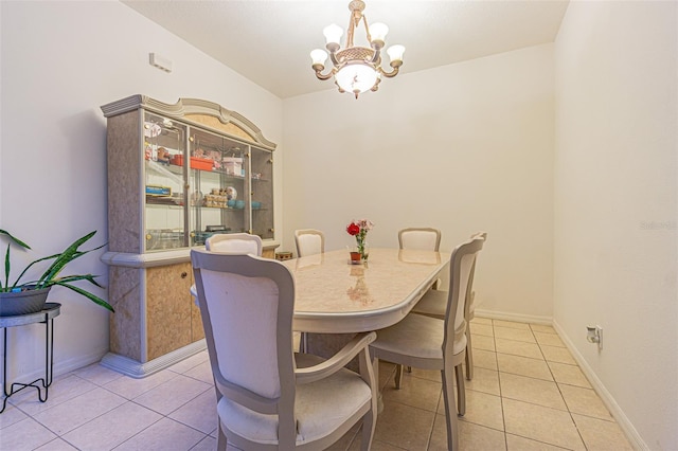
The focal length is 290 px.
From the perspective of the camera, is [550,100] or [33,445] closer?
[33,445]

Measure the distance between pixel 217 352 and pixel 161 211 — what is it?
5.90 feet

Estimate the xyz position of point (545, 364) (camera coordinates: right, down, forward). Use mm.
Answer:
(1522, 1029, 2166)

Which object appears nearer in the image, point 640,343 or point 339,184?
point 640,343

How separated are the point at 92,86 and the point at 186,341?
2108 millimetres

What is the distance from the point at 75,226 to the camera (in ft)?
7.11

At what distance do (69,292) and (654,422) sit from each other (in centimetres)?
343

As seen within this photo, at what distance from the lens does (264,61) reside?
3336 mm

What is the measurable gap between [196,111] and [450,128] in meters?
2.64

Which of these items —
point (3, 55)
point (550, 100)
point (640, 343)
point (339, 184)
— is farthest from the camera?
point (339, 184)

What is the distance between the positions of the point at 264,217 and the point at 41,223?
75.6 inches

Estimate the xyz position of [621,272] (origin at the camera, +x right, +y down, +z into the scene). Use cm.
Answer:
(150, 25, 156)

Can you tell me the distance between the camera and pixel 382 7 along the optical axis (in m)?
2.42

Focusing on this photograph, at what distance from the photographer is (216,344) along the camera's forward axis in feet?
3.18

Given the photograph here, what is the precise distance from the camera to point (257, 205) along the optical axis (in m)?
3.46

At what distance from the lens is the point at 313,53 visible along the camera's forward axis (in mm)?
2143

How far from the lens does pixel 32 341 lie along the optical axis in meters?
1.94

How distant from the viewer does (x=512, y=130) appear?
308 centimetres

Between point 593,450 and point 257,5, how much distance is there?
3561 millimetres

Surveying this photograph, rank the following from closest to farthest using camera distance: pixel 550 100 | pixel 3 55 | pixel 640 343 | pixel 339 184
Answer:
pixel 640 343
pixel 3 55
pixel 550 100
pixel 339 184

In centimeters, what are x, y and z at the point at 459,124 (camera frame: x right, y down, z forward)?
(135, -114, 330)

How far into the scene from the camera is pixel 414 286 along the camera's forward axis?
4.40 feet

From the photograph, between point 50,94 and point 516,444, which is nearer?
point 516,444
